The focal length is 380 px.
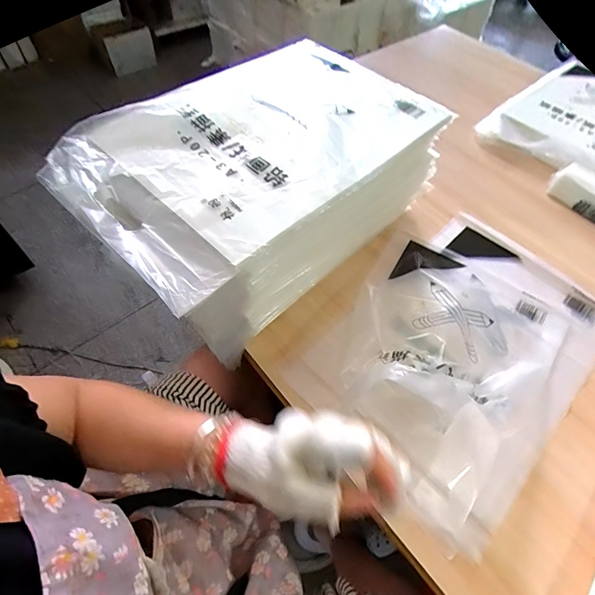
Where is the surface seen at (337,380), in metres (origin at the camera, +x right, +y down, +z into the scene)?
(0.054, 0.110, 0.504)

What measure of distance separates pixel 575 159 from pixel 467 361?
0.60 metres

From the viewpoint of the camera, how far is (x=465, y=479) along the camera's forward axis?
0.42 metres

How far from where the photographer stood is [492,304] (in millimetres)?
639

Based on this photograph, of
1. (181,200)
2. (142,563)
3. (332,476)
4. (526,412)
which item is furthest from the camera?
(526,412)

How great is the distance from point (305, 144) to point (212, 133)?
126 mm

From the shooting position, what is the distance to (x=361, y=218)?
59.2 cm

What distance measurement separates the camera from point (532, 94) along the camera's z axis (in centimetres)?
101.2

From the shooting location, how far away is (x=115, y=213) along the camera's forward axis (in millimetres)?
455

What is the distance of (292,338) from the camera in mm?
619

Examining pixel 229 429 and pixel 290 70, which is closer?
pixel 229 429

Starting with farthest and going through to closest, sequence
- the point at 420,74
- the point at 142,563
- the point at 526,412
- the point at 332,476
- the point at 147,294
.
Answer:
the point at 147,294 → the point at 420,74 → the point at 526,412 → the point at 142,563 → the point at 332,476

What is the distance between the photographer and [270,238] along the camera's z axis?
409 millimetres

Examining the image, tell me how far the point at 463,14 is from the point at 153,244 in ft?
7.96

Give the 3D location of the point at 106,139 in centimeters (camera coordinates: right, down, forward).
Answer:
(-24.9, -20.6, 49.5)

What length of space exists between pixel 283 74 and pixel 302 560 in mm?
1044

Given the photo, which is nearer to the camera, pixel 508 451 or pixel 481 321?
pixel 508 451

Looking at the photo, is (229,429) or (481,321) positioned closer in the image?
(229,429)

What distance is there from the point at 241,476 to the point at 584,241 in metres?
0.84

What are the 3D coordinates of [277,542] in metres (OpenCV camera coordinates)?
(-0.028, 0.356, 0.551)

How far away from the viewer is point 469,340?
554mm

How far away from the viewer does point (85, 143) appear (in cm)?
49.6

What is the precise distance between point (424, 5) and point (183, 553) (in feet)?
7.63
